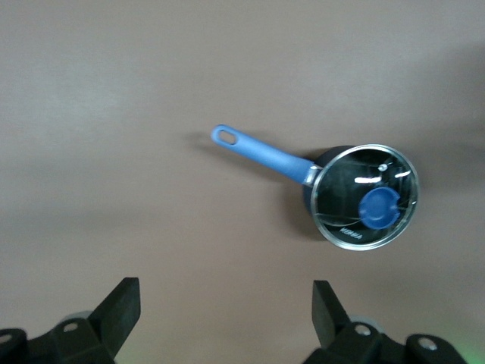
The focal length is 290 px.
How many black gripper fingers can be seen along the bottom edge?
Two gripper fingers

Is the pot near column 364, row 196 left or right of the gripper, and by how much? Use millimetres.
Around 179 mm to the right.

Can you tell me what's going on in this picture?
A small pot with a blue handle and a clear lid sits on a plain, light surface, with two black gripper fingers reaching in from the bottom edge.

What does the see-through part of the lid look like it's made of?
Clear glass

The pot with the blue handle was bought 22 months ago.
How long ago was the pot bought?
The pot was bought 22 months ago.

